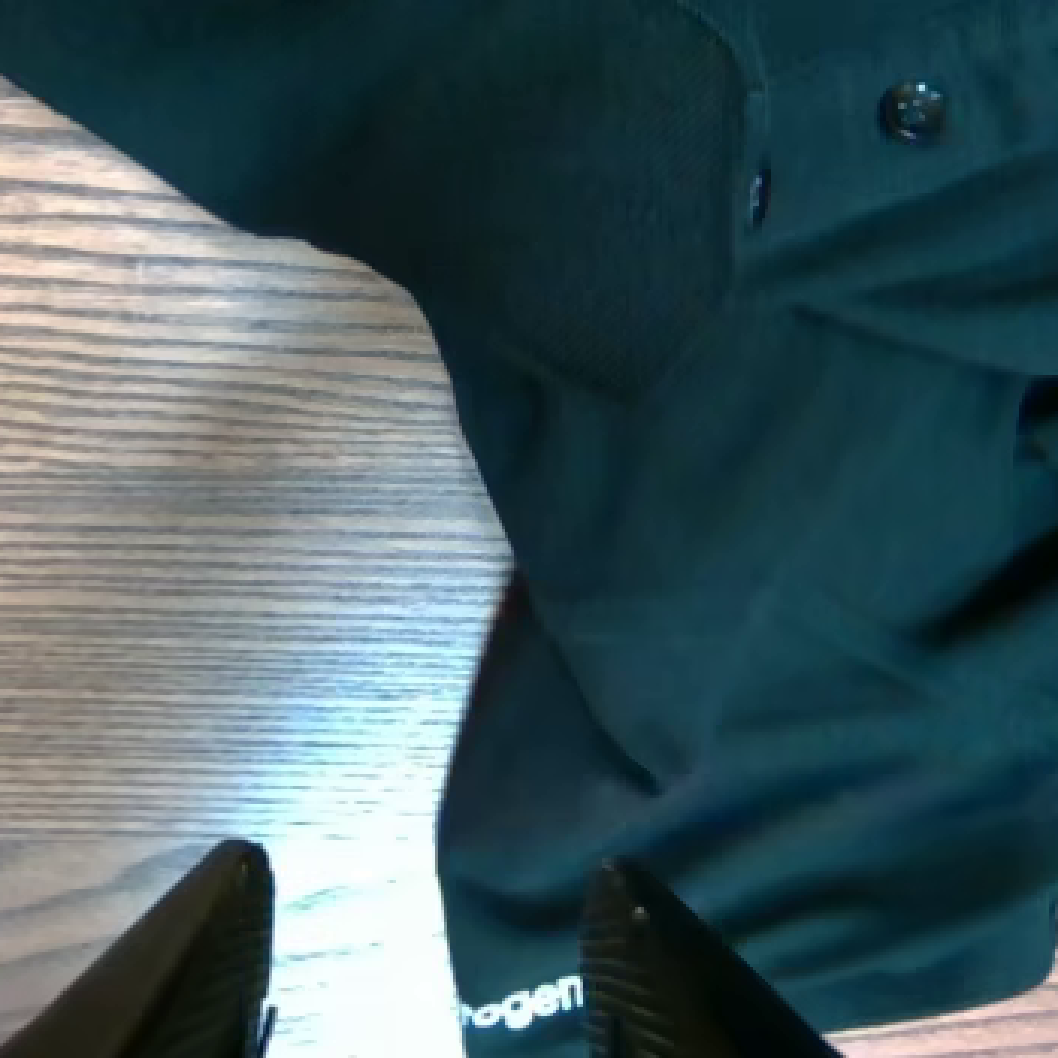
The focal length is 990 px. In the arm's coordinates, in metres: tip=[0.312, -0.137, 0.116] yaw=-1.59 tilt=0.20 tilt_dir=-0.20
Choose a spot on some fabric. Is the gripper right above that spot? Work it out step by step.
Fabric: pixel (926, 409)
Going straight down, the gripper lands at: (410, 552)
Gap right in the picture ≈ 0.104 m
Gap up in the picture ≈ 0.034 m
Picture right, in the arm's axes = (cos(yaw), sin(yaw)) = (cos(-1.59), sin(-1.59)) = (-0.019, -1.000)
Picture up, in the arm's axes = (-sin(yaw), cos(yaw)) = (1.000, -0.019)
Move = gap right × picture right + gap up × picture up = 0.104 × (-0.019, -1.000) + 0.034 × (1.000, -0.019) = (0.032, -0.105) m
Goal = tip + move = (0.312, -0.137) + (0.032, -0.105) = (0.344, -0.242) m
Distance to move = √(0.032² + (-0.105)²) = 0.110 m
Lined up (within 0.02 m)? 0.110 ≥ 0.02, so no
